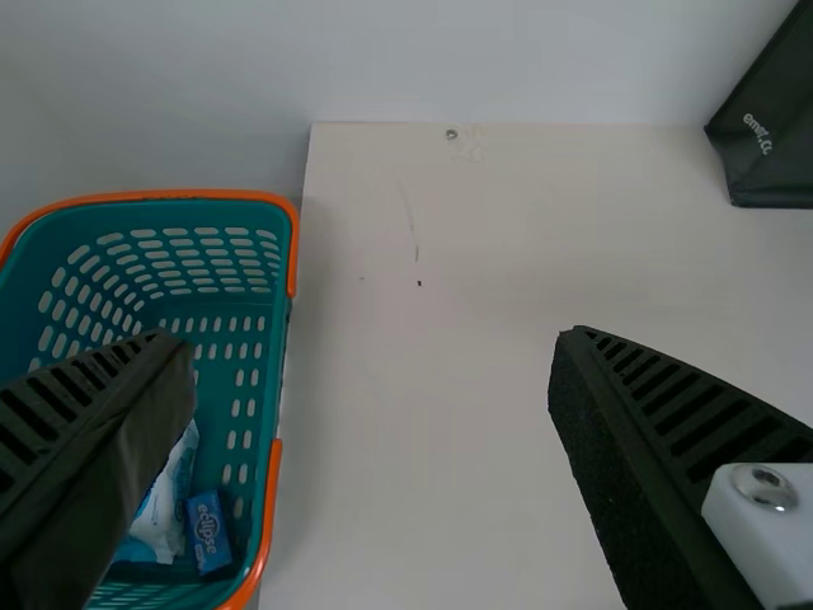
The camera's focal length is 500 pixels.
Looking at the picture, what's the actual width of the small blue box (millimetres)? 38 millimetres
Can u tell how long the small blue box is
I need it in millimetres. 76 millimetres
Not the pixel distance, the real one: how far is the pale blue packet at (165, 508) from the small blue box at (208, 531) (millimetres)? 49 millimetres
